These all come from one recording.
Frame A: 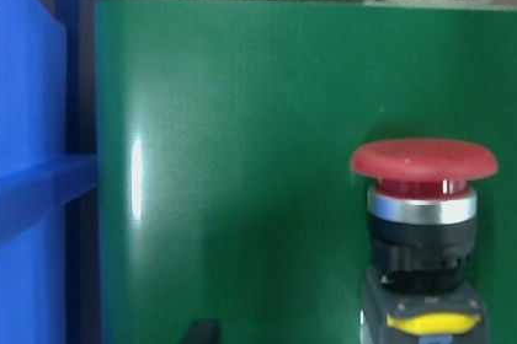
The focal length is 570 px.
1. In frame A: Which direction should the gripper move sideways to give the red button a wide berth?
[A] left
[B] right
A
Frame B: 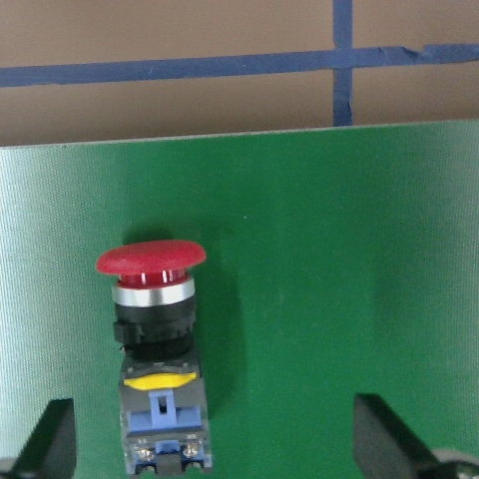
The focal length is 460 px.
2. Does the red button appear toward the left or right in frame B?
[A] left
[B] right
A
